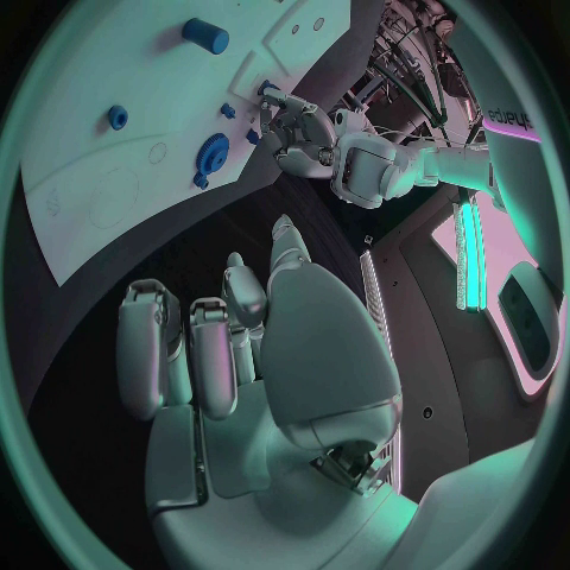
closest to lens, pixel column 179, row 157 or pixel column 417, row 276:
pixel column 179, row 157
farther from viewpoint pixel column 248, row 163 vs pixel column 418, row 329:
pixel column 418, row 329
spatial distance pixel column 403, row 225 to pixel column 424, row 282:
1.16 m
